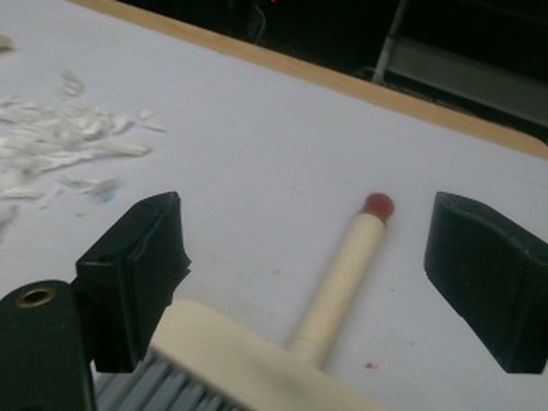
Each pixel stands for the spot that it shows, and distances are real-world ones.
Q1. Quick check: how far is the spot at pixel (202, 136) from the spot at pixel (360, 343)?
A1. around 21.6 centimeters

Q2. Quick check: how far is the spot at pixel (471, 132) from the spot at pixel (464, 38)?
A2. around 124.5 centimeters

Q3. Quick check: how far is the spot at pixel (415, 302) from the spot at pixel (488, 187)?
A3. around 16.5 centimeters

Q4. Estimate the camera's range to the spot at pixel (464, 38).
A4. around 142.0 centimeters

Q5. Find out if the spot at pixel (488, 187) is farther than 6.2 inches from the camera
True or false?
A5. true

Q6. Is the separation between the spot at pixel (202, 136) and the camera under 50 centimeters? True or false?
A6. true

